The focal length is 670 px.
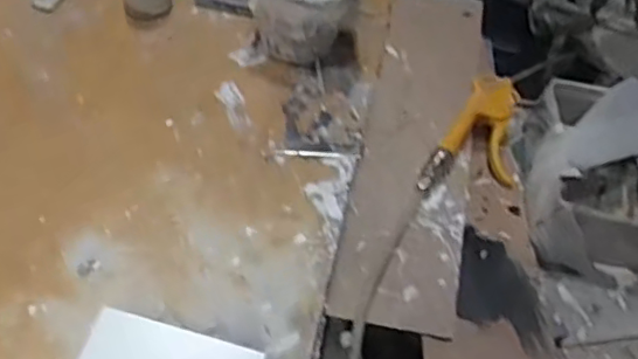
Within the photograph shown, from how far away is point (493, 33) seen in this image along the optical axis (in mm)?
1292

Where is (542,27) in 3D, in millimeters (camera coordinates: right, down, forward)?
(366, -252, 1233)

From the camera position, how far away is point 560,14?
122.2 cm

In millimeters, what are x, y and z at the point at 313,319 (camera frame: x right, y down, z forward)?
(-6, 132, 635)

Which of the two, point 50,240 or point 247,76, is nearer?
point 50,240

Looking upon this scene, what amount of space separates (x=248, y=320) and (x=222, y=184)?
16.4cm

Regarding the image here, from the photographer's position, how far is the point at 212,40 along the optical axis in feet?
2.842

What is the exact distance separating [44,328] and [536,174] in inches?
20.30

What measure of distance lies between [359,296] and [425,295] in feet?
0.208

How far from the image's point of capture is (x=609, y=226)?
740mm

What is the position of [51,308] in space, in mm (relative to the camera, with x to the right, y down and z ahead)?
(-251, 121, 601)

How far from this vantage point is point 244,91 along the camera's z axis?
0.811 m

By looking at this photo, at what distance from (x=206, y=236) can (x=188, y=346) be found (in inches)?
6.32

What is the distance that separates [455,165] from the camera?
2.500 feet

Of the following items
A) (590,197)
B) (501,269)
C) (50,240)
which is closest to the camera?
(50,240)

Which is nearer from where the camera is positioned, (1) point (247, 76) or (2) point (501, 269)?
(2) point (501, 269)

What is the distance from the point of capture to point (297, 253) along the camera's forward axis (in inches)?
26.61

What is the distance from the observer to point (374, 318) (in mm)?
657

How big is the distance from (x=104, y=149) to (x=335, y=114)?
26.9 cm

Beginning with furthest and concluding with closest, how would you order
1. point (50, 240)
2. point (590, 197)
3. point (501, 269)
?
point (590, 197)
point (501, 269)
point (50, 240)

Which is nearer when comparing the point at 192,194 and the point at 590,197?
the point at 192,194

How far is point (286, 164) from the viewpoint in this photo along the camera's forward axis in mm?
749

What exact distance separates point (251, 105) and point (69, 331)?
1.123 ft
